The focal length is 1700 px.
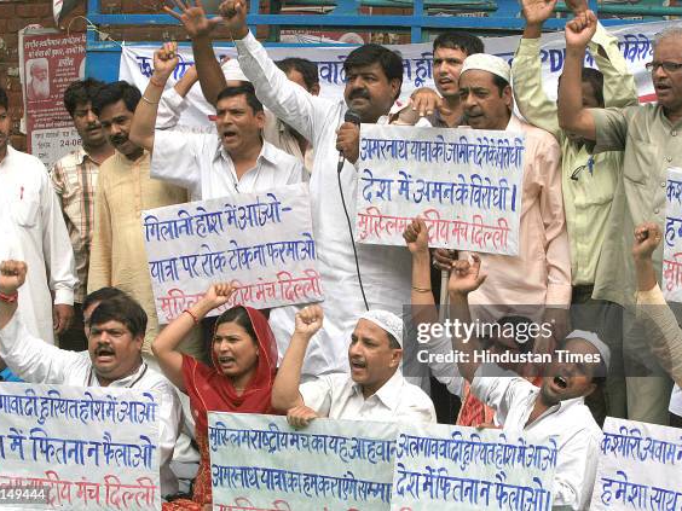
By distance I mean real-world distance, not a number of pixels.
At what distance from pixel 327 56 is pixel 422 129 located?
187 cm

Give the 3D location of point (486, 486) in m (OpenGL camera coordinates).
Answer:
(0.56, -0.88, -6.47)

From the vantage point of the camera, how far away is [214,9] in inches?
369

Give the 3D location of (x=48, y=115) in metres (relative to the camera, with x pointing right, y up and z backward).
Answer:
(-2.09, 1.00, -12.12)

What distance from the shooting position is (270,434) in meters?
6.94

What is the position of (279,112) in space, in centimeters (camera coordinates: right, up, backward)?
(-28, 65, -772)

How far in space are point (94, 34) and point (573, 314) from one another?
393 centimetres

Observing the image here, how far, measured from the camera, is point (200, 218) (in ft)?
25.3

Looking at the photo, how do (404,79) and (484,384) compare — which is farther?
(404,79)

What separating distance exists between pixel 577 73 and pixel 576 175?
47 cm

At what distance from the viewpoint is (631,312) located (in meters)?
6.96

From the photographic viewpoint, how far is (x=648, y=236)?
20.9ft

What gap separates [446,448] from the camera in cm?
656

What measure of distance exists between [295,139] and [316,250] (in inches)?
30.7

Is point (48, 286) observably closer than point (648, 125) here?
No

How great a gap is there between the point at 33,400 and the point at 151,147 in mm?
1322

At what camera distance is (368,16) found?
9.32m

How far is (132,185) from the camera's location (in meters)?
8.14

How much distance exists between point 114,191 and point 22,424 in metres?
1.32

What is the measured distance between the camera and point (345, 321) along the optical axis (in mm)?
7606

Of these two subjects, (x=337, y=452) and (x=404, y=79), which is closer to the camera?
(x=337, y=452)
